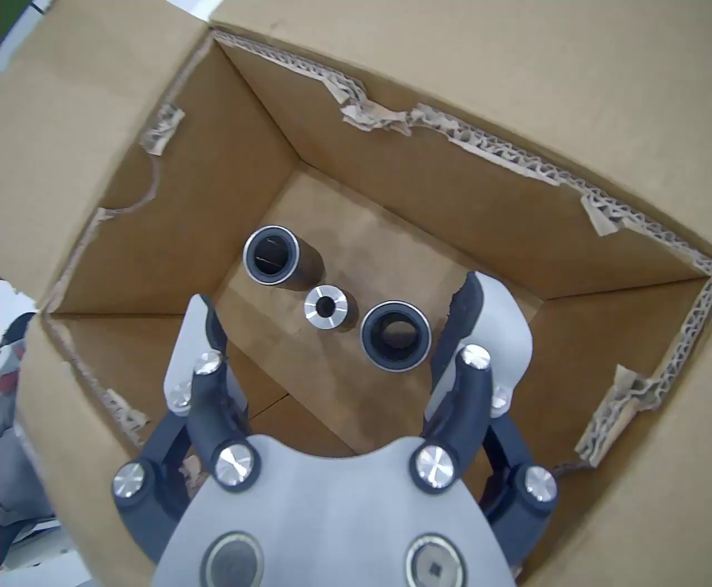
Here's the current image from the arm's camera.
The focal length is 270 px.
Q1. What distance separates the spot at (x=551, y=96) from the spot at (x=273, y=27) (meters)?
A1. 0.147

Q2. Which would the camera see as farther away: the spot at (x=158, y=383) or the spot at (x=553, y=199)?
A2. spot at (x=158, y=383)

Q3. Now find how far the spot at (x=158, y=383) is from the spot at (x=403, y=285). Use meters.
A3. 0.215

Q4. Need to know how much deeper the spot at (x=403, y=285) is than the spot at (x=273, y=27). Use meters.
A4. 0.119

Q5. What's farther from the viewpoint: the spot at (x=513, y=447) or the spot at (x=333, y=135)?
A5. spot at (x=333, y=135)

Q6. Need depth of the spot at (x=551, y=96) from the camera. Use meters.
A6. 0.099

